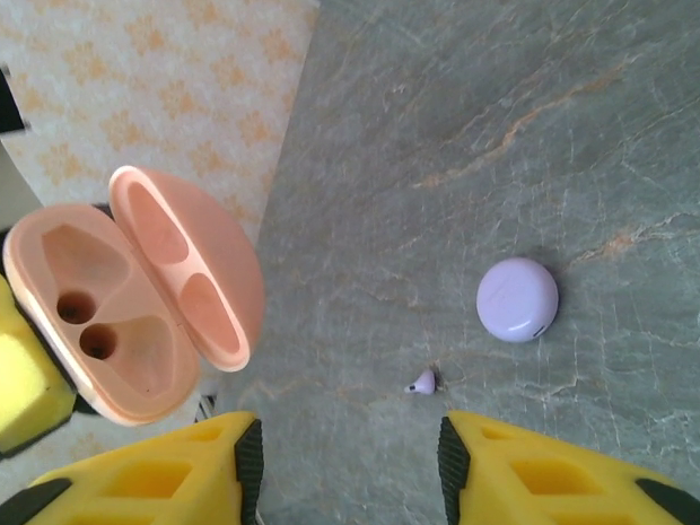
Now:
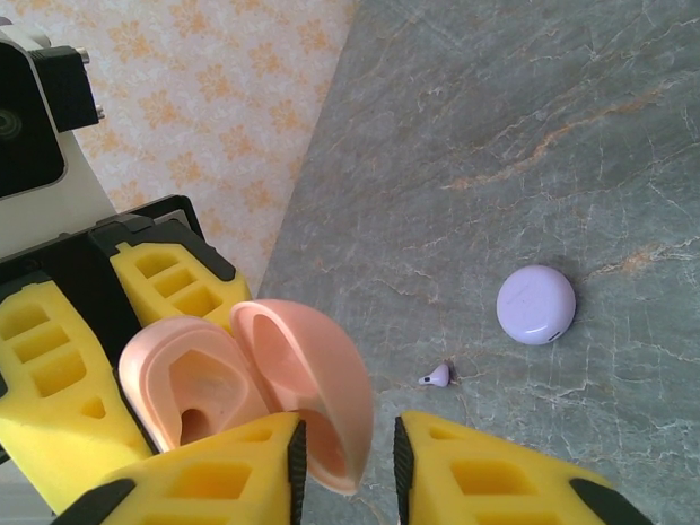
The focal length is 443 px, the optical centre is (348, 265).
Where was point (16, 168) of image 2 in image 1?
out of view
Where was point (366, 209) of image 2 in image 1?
[339, 215]
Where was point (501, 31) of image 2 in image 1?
[460, 21]
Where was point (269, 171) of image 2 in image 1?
[241, 185]
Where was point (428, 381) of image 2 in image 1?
[414, 389]
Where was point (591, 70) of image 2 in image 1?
[552, 52]
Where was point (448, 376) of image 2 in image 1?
[434, 382]
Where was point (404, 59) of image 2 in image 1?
[367, 60]
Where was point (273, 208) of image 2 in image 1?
[249, 223]
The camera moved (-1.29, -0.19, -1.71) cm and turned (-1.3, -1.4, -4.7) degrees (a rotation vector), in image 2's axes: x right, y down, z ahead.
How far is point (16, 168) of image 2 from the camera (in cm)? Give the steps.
In image 1: out of view, so can't triangulate
Depth by eye ~ 12.7 cm
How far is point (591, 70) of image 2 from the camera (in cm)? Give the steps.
In image 1: (552, 52)
Lens distortion: small
Without the rotation = (552, 52) rotated by (1.3, 1.4, 4.7) degrees = (585, 55)
Shift in y = 55 - 70 = -15 px
Pixels from centre = 55 - 265 = -210 px
Depth = (focal length * move down - pixels from centre * move ahead) / shift = (443 * (-0.19) - (-210) * (-1.71)) / (-15) = (-84.17 - 359.1) / (-15) = -443.27 / (-15) = 29.6 cm
